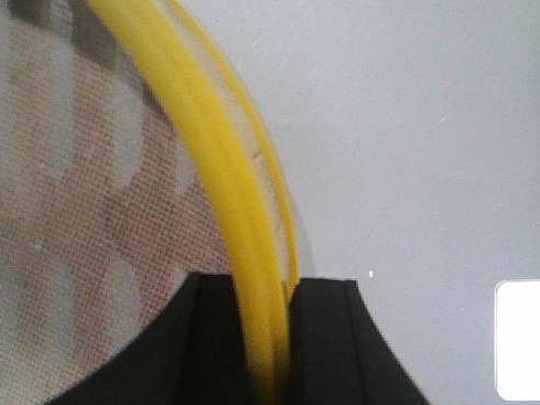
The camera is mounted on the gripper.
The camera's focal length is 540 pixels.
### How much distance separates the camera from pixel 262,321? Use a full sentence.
The estimated depth of pixel 262,321 from the camera is 9.2 cm.

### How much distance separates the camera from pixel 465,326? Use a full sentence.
The estimated depth of pixel 465,326 from the camera is 20.0 cm.

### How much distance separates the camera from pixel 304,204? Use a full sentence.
The estimated depth of pixel 304,204 from the camera is 19.9 cm.

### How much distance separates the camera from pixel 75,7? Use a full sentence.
The estimated depth of pixel 75,7 from the camera is 14.7 cm.

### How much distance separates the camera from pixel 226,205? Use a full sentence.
The estimated depth of pixel 226,205 from the camera is 9.0 cm.

